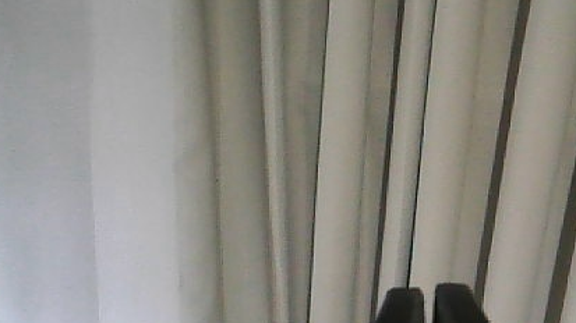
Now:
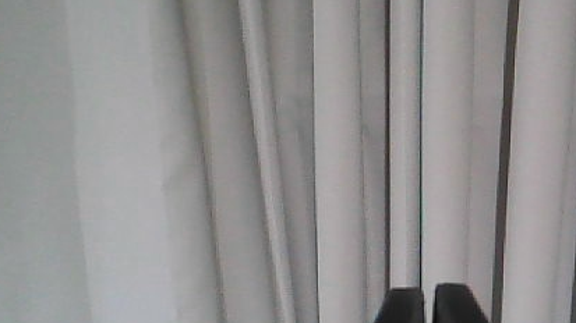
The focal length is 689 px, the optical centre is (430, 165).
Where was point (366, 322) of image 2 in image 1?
[356, 300]
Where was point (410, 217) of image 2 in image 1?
[406, 209]
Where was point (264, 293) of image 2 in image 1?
[262, 267]
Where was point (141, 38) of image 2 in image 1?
[163, 24]
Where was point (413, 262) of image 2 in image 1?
[405, 250]
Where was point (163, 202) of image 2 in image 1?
[174, 180]
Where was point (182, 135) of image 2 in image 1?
[195, 118]
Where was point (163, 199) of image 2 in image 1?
[175, 178]
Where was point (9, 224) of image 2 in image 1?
[25, 190]
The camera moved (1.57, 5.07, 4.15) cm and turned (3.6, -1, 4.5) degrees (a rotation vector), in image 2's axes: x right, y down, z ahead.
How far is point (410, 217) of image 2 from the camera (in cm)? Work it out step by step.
In image 1: (406, 209)
Lens distortion: small
Without the rotation = (406, 209) rotated by (-3.6, 1, -4.5) degrees = (423, 254)
Disparity in y = 254 − 217 = 37 px
Pixels from centre = 254 − 165 = 89 px
Depth = (focal length × move down − pixels from centre × move ahead) / disparity = (689 × 5.07 − 89 × 4.15) / 37 = (3493.23 − 369.35) / 37 = 3123.88 / 37 = 84.4 cm
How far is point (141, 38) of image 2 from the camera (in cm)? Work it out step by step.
In image 1: (163, 24)
Lens distortion: small
Without the rotation = (163, 24) rotated by (-3.6, 1, -4.5) degrees = (171, 90)
Disparity in y = 90 − 38 = 52 px
Pixels from centre = 90 − 165 = -75 px
Depth = (focal length × move down − pixels from centre × move ahead) / disparity = (689 × 5.07 − (-75) × 4.15) / 52 = (3493.23 − (-311.25)) / 52 = 3804.48 / 52 = 73.2 cm
